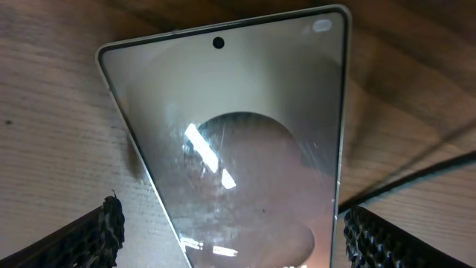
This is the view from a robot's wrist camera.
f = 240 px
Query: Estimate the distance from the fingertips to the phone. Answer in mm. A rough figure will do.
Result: Approx. 51 millimeters
